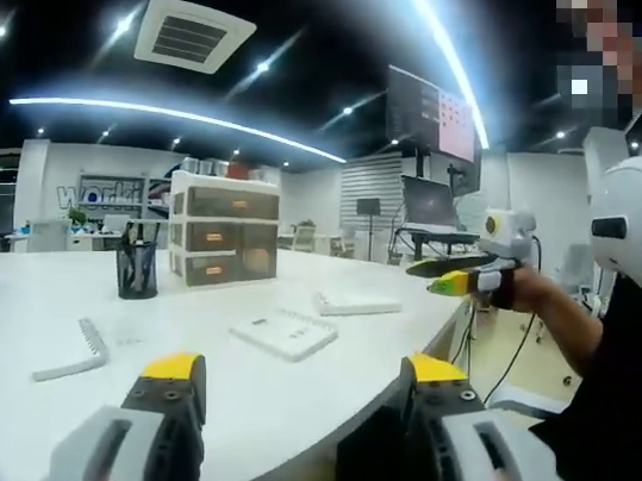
What is the true 3D distance from the surface at (188, 106) to the surface at (231, 87)?
Answer: Roughly 0.87 meters in a straight line.
What is the true 3D distance from the surface at (180, 150) to the surface at (129, 120)?
Answer: Roughly 1.71 meters in a straight line.
What is the true 3D distance from the surface at (111, 295) to the surface at (164, 216)?
Answer: Roughly 4.84 meters in a straight line.
I wonder if the surface at (188, 106) is further away from the camera than the surface at (111, 295).
Answer: Yep.
Where along the depth axis is the surface at (353, 430), counting from the camera?
Answer: The surface at (353, 430) sits about 0.15 meters away.
From this vantage point, how far off is the surface at (231, 87)?
Answer: The surface at (231, 87) sits about 2.74 meters away.
Estimate depth: the surface at (164, 216).
Answer: 4.29 meters.
